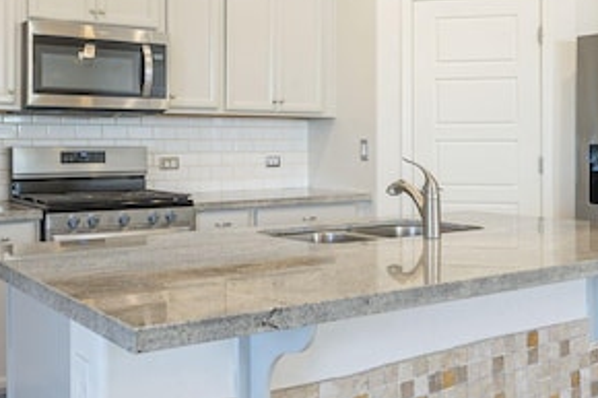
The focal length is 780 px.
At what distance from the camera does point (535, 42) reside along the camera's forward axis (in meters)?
4.30

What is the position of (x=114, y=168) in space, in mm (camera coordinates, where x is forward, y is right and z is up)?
(4092, -986, 167)

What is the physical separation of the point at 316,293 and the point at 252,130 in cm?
336

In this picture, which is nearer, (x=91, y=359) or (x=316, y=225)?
(x=91, y=359)

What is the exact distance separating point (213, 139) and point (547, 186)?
1.90 meters

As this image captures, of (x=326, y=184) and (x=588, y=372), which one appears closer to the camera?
(x=588, y=372)

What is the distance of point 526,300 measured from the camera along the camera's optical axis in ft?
7.39

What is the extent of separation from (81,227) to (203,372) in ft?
6.52

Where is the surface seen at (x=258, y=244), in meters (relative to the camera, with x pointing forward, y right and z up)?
(2.13, -0.11, -0.12)

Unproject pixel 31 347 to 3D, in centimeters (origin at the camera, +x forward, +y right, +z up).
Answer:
(189, -65, -36)

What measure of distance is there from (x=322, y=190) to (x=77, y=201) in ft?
5.37

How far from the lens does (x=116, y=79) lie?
3.80 meters

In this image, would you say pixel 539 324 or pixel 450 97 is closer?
pixel 539 324

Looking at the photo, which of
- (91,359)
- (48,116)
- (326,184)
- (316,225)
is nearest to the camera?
(91,359)

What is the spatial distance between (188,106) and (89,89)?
62 cm

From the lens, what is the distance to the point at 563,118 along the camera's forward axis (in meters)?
4.31

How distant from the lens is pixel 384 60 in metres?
4.44

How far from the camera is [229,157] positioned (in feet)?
15.3

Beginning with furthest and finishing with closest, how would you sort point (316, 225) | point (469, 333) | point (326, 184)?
1. point (326, 184)
2. point (316, 225)
3. point (469, 333)

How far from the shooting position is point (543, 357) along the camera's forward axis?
7.57 ft

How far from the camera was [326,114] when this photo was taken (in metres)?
4.75

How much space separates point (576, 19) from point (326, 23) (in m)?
1.41

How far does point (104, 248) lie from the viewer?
196 centimetres
